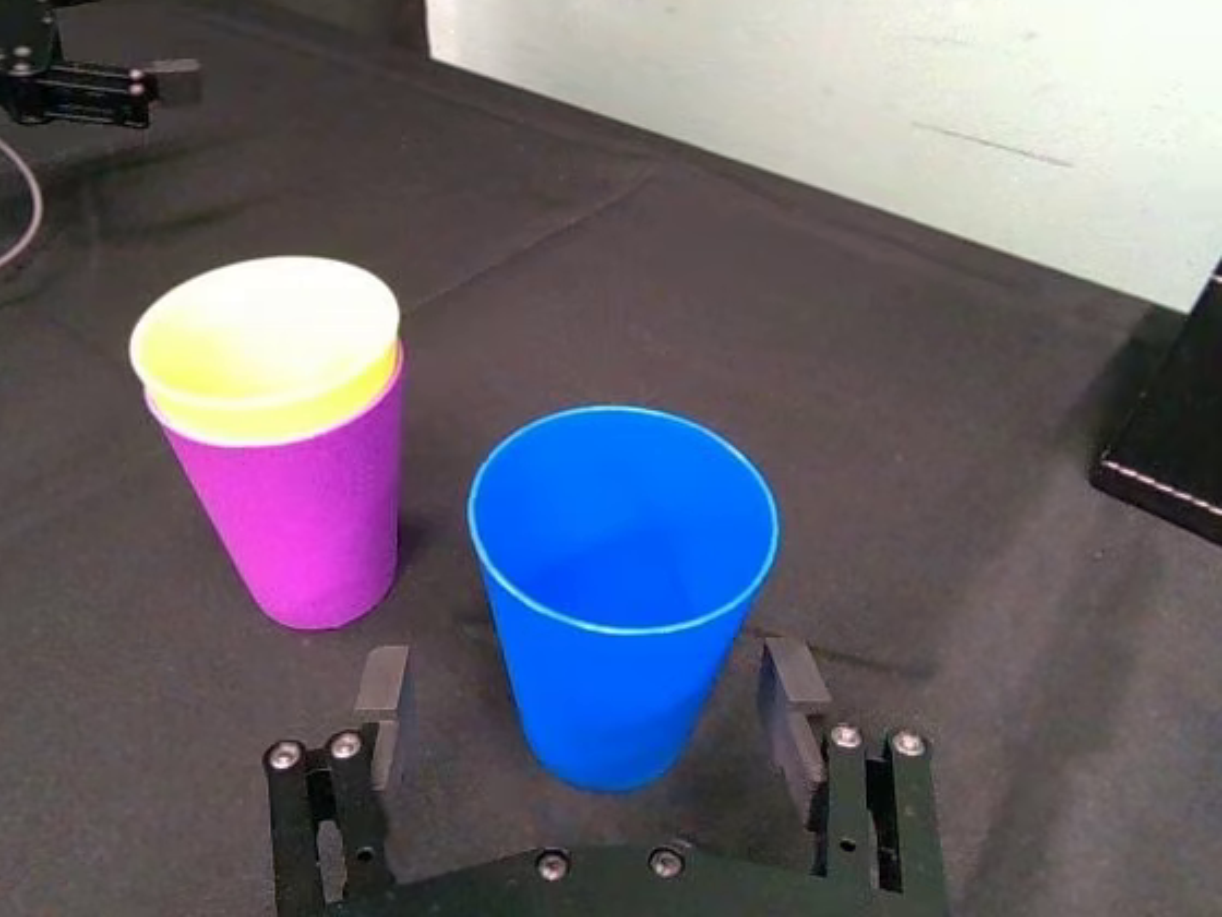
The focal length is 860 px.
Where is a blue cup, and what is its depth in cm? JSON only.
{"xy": [623, 525], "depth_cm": 22.2}
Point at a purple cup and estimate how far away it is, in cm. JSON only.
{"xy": [302, 511], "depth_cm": 21.1}
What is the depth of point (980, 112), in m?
0.643
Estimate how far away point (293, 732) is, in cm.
22.6
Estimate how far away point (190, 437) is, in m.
0.194
